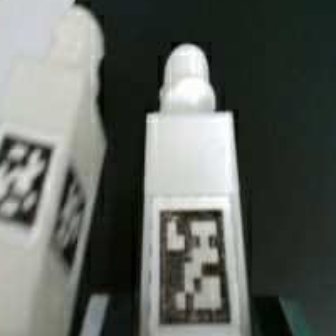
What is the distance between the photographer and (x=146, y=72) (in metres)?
0.155

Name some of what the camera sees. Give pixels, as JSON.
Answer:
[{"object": "white leg", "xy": [189, 199]}]

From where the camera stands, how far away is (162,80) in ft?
0.503

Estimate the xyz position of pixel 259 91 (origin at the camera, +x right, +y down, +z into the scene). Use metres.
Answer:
(0.052, -0.024, 0.150)

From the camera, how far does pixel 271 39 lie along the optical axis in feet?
0.528

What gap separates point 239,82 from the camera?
152 mm

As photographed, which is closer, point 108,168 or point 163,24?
point 108,168

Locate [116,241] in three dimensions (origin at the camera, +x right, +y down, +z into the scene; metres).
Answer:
(-0.024, 0.020, 0.126)

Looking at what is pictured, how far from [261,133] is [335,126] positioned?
0.134ft

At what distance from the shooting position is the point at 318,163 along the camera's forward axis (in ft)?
0.450

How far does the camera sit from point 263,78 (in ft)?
0.501

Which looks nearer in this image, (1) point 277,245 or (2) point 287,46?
(1) point 277,245

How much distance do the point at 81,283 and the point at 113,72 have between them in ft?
0.229

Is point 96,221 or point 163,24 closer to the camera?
point 96,221

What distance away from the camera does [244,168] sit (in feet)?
0.448

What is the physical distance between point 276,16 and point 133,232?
118 millimetres

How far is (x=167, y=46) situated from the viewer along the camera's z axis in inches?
6.31

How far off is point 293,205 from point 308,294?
0.98 inches
